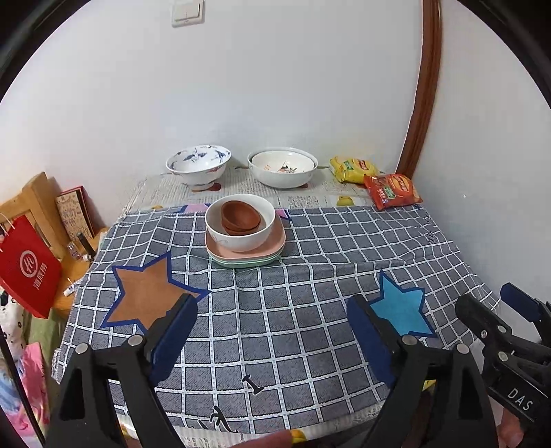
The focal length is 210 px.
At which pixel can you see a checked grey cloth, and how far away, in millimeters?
(310, 241), 427 millimeters

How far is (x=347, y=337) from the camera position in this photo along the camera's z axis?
281 millimetres

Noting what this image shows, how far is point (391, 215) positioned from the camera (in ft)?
1.700

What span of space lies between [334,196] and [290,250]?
0.785 feet

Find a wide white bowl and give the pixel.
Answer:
(282,167)

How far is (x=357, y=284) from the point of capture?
35.3cm

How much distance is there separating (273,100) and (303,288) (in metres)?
0.534

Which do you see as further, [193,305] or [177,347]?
[193,305]

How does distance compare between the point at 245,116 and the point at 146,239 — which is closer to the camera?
the point at 146,239

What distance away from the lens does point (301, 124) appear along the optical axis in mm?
598

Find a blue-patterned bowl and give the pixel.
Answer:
(198, 165)

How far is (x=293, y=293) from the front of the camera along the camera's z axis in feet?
1.100

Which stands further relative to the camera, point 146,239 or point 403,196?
point 403,196

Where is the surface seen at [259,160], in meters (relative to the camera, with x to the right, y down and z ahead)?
(-0.038, -0.237, 0.600)

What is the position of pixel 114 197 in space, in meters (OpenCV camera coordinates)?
(-0.593, -0.158, 0.627)

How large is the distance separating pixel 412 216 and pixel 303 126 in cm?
43.6

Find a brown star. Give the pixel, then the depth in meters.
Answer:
(148,296), 0.295 meters

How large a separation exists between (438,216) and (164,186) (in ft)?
3.085

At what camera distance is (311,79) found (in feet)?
1.625

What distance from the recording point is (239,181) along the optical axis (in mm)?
589

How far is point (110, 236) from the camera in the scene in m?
0.394

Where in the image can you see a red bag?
(27, 268)
